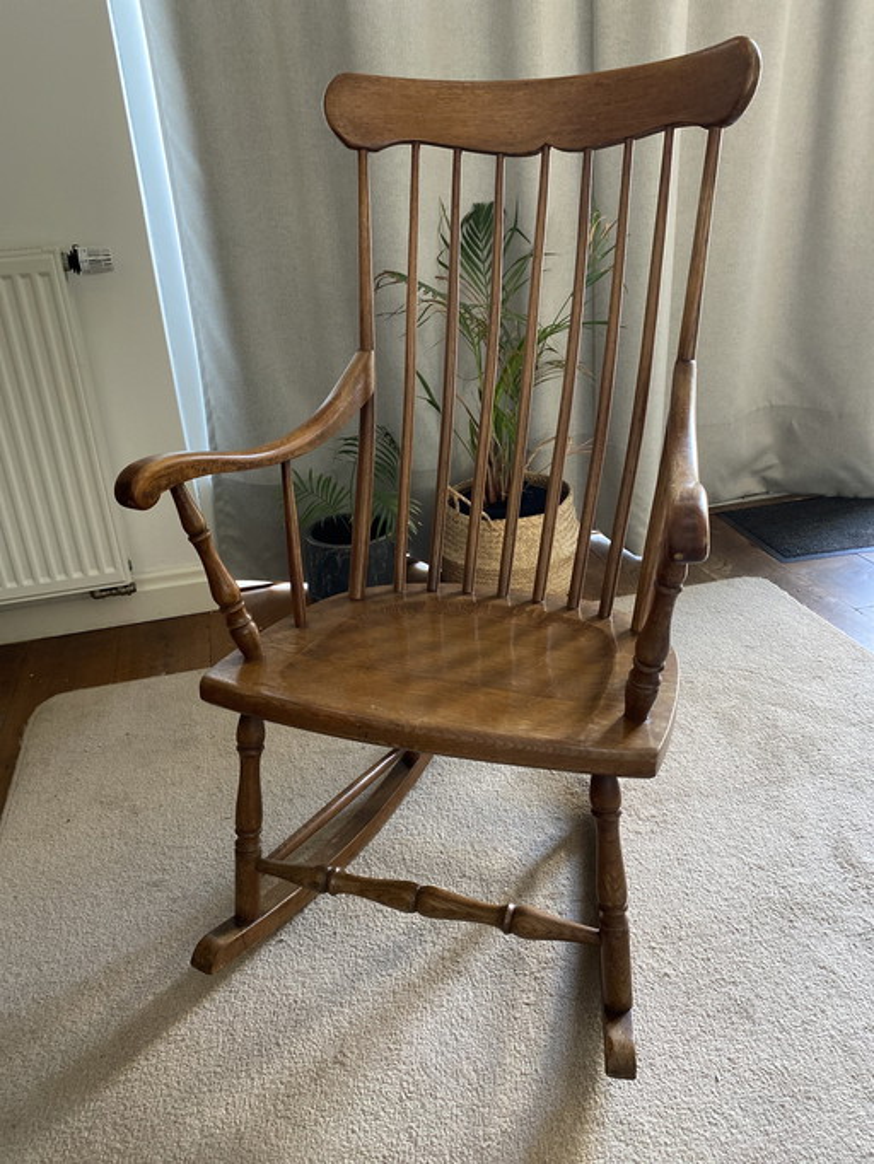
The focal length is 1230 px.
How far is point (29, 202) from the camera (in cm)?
210.4
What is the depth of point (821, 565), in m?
2.582
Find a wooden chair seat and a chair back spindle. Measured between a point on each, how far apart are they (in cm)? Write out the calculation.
Wooden chair seat: at (458, 680), depth ≈ 145.1 cm
Chair back spindle: at (605, 388), depth ≈ 158.7 cm
Offset across the image ≈ 41.1 cm
Depth offset = 158.7 - 145.1 = 13.6 cm
Total distance = sqrt(offset across the image^2 + depth offset^2) = sqrt(41.1^2 + 13.6^2) = 43.3 cm
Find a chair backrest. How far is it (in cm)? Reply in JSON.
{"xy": [530, 135], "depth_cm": 158.3}
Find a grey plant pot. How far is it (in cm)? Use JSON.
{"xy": [338, 558], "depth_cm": 229.5}
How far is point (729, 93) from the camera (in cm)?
143.8
